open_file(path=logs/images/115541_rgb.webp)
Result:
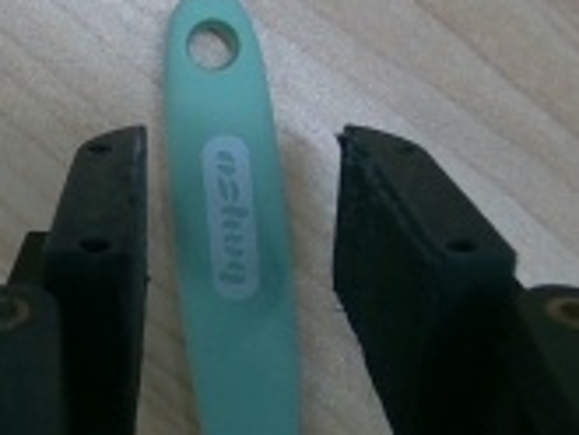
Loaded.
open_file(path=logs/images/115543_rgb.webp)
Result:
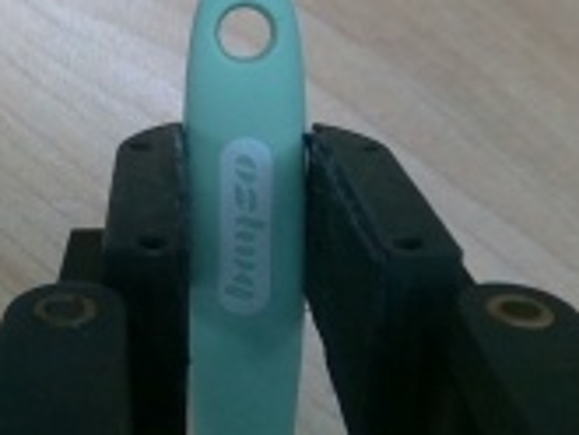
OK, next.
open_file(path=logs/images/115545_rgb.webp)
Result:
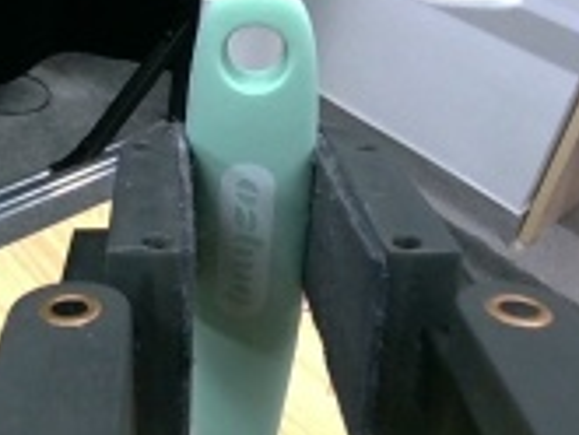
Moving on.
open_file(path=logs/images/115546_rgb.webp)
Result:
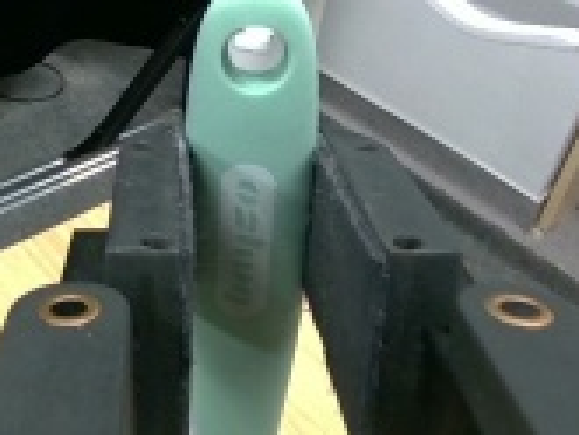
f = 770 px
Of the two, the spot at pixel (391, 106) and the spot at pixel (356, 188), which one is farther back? spot at pixel (391, 106)
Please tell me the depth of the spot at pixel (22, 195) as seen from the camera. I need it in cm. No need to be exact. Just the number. 150
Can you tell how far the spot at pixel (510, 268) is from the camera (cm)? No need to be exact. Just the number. 158
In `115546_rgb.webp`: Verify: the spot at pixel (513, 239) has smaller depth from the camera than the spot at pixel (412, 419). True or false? false
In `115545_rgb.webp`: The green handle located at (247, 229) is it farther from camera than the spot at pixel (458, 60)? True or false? false
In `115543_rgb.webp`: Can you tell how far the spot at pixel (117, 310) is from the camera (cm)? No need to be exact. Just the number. 7
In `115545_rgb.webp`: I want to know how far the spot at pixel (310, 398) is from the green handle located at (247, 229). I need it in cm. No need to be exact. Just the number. 48
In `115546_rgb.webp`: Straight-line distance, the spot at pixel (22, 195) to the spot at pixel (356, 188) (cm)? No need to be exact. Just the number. 151
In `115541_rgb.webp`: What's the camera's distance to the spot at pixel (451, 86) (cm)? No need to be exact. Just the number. 13
